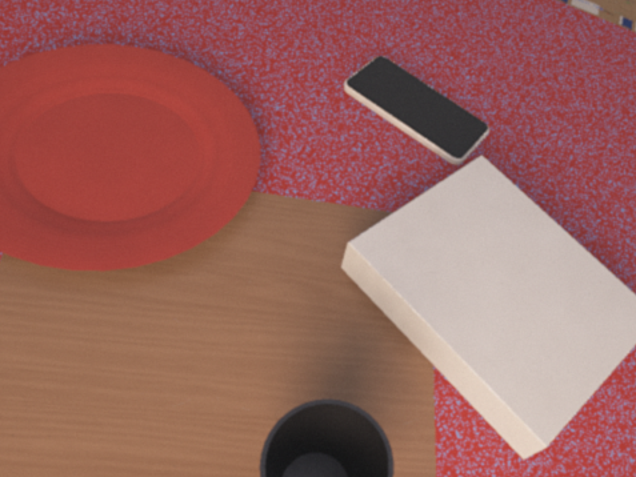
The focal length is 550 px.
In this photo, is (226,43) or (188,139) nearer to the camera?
(188,139)

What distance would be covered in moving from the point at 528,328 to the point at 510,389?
58 mm

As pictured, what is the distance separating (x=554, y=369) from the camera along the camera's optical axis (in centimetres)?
40.5

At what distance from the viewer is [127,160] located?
0.52 m

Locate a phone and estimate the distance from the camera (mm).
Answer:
(418,109), 600 mm

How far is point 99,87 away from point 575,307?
1.570ft

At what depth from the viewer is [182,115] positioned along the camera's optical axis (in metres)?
0.56

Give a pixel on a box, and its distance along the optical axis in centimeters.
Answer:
(499,301), 43.5 centimeters

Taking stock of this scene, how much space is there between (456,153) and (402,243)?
163 mm

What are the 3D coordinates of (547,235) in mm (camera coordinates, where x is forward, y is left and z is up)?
(480, -209, 3)

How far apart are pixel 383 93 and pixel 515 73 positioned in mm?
186

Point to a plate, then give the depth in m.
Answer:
(96, 157), 0.520 m

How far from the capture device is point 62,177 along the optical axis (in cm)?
50.4

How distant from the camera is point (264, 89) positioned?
0.60 metres

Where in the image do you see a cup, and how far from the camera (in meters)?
[327,468], 0.384 meters

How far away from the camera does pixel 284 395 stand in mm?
416

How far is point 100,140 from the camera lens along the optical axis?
0.53 meters

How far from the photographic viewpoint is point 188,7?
0.66 metres

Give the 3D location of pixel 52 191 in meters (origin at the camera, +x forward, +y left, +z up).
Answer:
(0.495, 0.216, 0.036)
